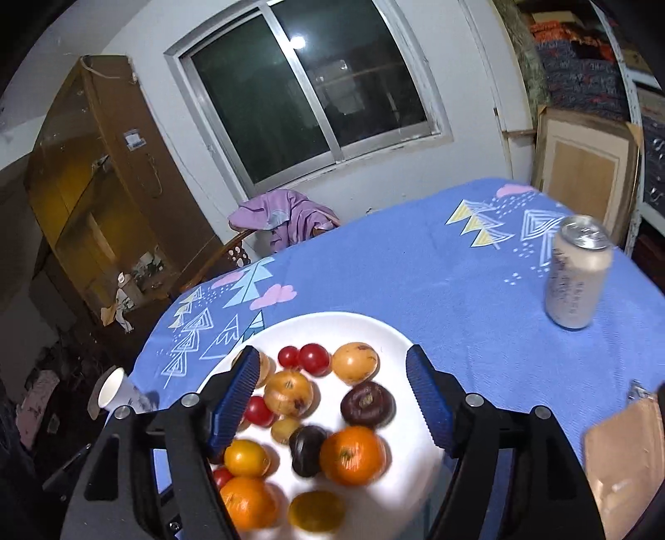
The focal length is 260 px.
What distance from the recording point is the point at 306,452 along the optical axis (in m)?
0.147

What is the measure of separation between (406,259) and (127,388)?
0.444 meters

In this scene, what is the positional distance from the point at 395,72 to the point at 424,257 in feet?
3.974

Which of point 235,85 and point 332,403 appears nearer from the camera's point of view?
point 332,403

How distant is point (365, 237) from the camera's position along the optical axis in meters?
0.430

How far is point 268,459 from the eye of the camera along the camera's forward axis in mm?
169

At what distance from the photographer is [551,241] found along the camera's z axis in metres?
0.242

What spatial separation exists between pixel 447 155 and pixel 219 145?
1208mm

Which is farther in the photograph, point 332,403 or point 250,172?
point 250,172

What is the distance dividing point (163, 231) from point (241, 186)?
1.760ft

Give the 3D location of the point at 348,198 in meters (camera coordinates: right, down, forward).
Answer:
(0.075, -0.442, 1.283)

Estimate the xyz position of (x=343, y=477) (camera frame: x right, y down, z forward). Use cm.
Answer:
(0.6, 12.4, 13.0)

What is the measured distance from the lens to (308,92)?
3.335 ft

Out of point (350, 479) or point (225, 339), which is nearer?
point (350, 479)

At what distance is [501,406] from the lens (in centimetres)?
15.2

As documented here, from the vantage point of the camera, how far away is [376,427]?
0.177m

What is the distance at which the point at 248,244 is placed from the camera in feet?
4.492

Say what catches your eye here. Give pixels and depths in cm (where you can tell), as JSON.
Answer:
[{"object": "brown board", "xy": [623, 449]}, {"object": "yellow-orange fruit", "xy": [356, 362], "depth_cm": 21.0}, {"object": "drink can", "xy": [577, 274]}]
